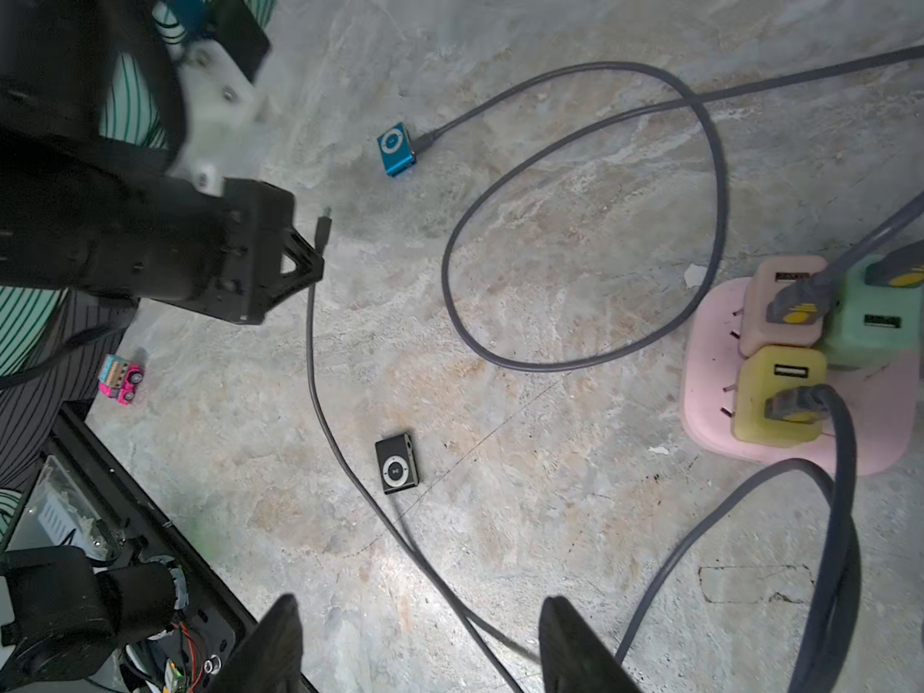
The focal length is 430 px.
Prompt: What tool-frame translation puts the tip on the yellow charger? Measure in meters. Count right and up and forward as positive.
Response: [0.169, 0.001, 0.120]

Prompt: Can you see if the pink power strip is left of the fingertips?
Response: no

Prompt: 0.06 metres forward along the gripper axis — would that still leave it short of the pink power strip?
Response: yes

